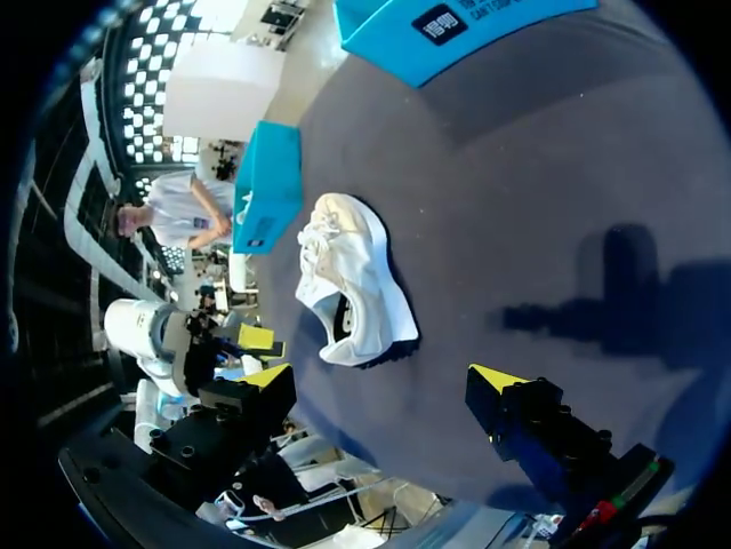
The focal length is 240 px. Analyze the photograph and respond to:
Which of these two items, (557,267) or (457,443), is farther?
(457,443)

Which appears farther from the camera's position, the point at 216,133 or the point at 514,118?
the point at 216,133

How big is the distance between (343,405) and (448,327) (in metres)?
0.341

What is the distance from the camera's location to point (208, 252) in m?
6.105

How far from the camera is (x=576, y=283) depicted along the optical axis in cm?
16.7

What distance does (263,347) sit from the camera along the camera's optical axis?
0.827ft

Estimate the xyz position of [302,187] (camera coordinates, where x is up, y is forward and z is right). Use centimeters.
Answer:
(25.1, 58.2, -21.1)

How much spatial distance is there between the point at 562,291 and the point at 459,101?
0.258 meters

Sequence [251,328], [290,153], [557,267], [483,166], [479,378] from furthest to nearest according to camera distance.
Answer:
[290,153] → [251,328] → [483,166] → [557,267] → [479,378]

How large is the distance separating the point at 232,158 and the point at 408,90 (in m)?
7.764

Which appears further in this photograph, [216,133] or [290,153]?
[216,133]

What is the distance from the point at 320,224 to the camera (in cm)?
32.9

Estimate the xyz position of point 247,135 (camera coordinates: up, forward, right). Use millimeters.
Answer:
(3893, 4821, -3590)

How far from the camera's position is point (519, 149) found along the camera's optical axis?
0.638ft

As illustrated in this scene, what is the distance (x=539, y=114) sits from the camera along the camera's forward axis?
0.545 feet

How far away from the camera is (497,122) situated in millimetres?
206

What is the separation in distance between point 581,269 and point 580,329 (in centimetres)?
5.6

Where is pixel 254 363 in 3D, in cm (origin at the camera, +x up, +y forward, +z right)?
(-65.0, 163.9, -101.1)

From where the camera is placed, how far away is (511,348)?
0.220m

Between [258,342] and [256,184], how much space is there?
42.4 centimetres

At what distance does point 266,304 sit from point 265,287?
7.0 centimetres

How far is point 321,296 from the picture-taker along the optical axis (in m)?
0.289

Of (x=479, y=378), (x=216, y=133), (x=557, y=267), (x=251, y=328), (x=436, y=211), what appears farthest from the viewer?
(x=216, y=133)
